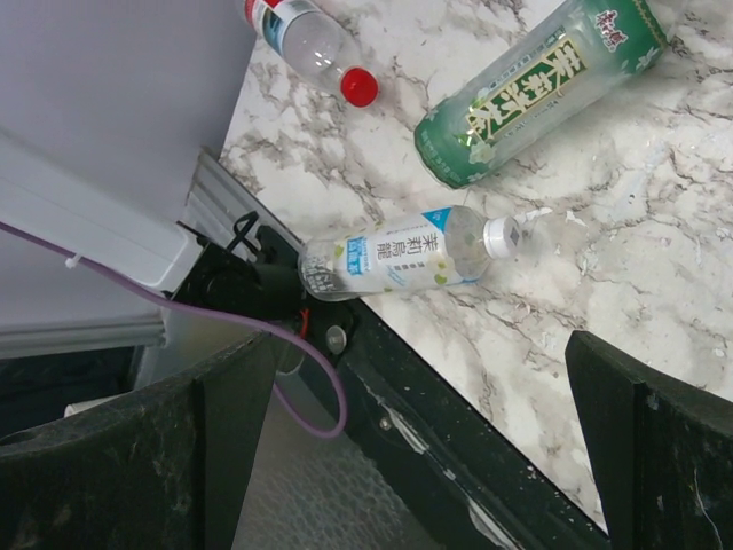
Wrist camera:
Input: Tapping the white bottle at (432,249) on its left side as the camera sees it: will that move the white bottle at (432,249) away from the green bottle at (600,39)?
Output: No.
Input: If the camera pans left, will the green bottle at (600,39) drift toward the middle of the frame?
Output: No.
